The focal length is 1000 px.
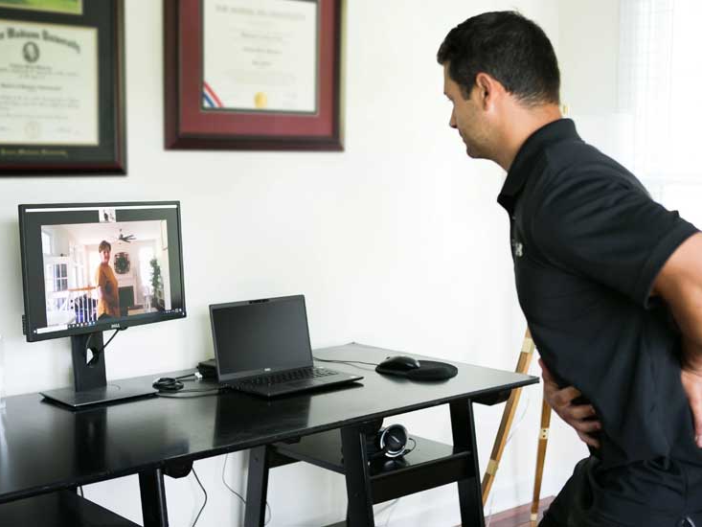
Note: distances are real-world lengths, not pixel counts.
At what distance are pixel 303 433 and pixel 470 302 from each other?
5.24 feet

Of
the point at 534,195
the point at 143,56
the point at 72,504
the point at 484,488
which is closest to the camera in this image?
the point at 534,195

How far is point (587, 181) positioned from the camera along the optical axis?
1.63 meters

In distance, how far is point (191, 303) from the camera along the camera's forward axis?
2906mm

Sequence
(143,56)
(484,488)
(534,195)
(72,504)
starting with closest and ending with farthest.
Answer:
(534,195), (72,504), (143,56), (484,488)

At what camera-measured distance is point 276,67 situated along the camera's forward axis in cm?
303

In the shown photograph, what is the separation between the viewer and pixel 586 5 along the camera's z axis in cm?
387

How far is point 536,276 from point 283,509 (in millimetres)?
1724

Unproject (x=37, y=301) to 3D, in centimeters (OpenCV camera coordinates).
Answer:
(-76, 9, 241)

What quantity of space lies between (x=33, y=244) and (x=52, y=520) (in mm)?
653

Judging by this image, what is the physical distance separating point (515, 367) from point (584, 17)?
1377 millimetres

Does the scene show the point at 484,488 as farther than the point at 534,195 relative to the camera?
Yes

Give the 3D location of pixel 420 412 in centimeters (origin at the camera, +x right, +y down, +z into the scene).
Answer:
(25, 53, 356)

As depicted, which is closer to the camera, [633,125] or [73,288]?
[73,288]

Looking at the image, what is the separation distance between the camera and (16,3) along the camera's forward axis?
8.16 ft

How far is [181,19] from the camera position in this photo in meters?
2.79

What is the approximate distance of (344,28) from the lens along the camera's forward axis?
124 inches

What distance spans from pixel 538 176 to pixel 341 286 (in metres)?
1.63

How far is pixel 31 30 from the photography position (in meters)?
2.52

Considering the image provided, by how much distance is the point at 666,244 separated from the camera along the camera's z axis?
1.51m

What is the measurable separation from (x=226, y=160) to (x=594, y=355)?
60.7 inches

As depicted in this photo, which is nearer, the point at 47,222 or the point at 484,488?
the point at 47,222

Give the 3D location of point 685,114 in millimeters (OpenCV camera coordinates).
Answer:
(1194, -532, 3590)
